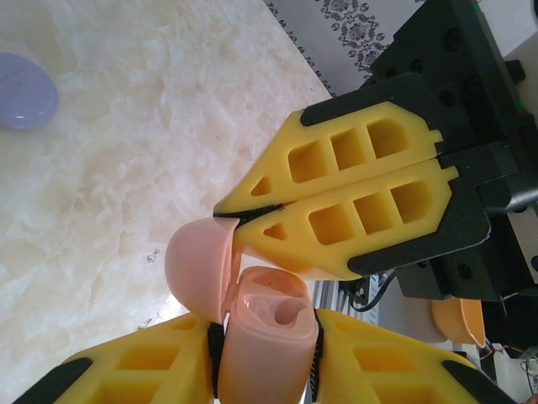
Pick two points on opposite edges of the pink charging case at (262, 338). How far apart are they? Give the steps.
Physical size ~ 2.1 cm
Endpoints: (226, 332), (315, 347)
Apparent size = sqrt((315 - 226)**2 + (347 - 332)**2) = 90 px
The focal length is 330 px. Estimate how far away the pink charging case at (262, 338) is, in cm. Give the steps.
Distance from the camera = focal length * physical size / apparent size = 330 * 2.1 / 90 = 7.7 cm
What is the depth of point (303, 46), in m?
0.629
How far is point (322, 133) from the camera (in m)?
0.094
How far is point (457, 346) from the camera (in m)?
0.789
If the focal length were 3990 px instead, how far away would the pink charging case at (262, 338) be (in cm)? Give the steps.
Distance from the camera = focal length * physical size / apparent size = 3990 * 2.1 / 90 = 93.1 cm
